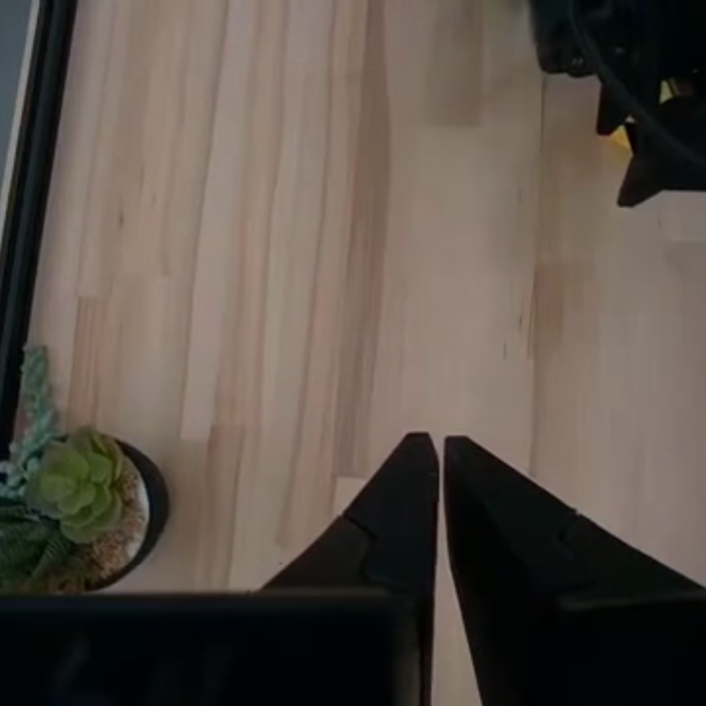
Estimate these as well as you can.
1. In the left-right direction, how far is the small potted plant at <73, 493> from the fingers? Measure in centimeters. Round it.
Left 20 centimeters.
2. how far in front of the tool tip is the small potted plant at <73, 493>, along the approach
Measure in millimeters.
241 millimeters.
